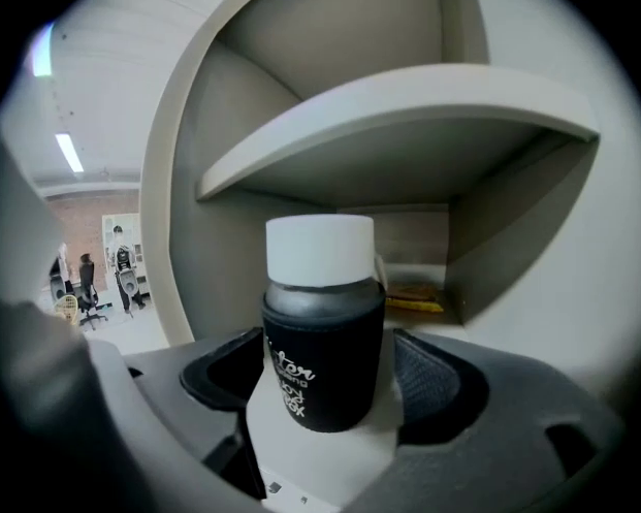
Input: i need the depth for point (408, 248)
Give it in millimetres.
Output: Close to 358 mm.
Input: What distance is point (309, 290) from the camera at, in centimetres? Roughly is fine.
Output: Roughly 7 cm from the viewpoint.
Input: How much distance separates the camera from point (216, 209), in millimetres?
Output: Looks like 152 mm.
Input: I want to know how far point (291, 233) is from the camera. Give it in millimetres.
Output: 72 mm or so.
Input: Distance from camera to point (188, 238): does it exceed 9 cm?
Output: yes
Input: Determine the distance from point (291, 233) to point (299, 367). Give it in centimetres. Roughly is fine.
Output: Approximately 7 cm.
